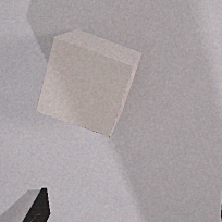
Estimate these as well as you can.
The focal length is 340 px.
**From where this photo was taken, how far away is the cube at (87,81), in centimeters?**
about 22.5 centimetres

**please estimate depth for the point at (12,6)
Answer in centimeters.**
about 27.2 centimetres

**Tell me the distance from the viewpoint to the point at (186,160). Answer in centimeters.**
about 28.6 centimetres

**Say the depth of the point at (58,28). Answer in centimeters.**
about 27.1 centimetres

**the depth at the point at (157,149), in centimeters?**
about 28.8 centimetres

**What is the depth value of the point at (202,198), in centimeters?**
about 29.5 centimetres

